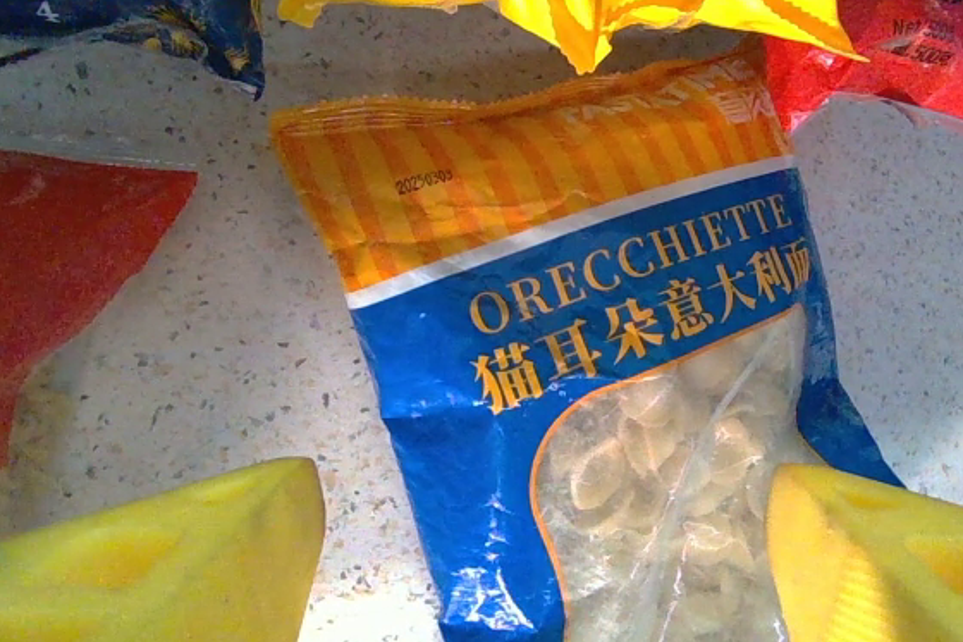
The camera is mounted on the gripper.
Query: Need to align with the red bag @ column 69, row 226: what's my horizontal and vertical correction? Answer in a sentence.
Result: You point straight at the red bag @ column 69, row 226 after moving 11.8 cm to the left and 0.4 cm up.
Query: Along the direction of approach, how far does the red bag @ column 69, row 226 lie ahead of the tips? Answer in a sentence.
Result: Along where the gripper points, the separation between its tips and the red bag @ column 69, row 226 is 8.0 cm.
